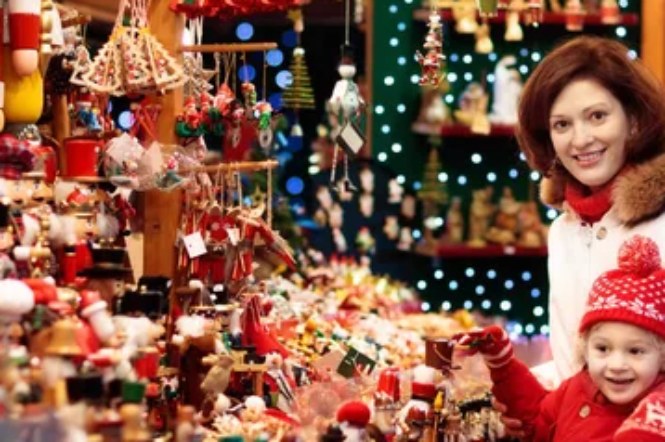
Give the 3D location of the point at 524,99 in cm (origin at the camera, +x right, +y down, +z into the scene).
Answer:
(48, -30, 445)

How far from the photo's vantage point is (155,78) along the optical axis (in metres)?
4.42

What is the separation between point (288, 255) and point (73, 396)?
1780 mm

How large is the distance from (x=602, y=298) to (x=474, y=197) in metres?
4.52

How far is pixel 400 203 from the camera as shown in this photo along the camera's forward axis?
8472 millimetres

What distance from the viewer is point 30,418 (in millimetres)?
2916

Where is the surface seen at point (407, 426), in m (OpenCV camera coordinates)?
(0.17, 0.48, 4.12)

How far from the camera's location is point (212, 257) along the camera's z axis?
463 cm

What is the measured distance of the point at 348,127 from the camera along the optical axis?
16.9ft

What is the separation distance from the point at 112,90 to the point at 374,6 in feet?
13.7

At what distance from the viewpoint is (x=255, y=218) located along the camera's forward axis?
188 inches

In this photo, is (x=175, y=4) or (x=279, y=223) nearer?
(x=175, y=4)

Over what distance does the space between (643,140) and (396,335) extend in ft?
5.77

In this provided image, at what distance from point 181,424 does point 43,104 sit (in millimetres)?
1385

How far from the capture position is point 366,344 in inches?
209

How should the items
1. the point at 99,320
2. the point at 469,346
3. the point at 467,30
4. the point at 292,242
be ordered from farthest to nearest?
the point at 467,30 > the point at 292,242 > the point at 469,346 > the point at 99,320

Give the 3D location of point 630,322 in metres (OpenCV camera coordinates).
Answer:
(0.65, 0.22, 3.87)

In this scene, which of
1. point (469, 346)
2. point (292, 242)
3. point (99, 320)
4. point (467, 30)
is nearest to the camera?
point (99, 320)

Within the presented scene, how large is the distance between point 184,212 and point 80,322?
119 centimetres

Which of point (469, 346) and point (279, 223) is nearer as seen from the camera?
point (469, 346)

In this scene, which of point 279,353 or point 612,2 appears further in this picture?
point 612,2

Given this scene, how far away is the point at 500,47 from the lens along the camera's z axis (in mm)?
8585

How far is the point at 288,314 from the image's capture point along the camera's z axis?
5266mm
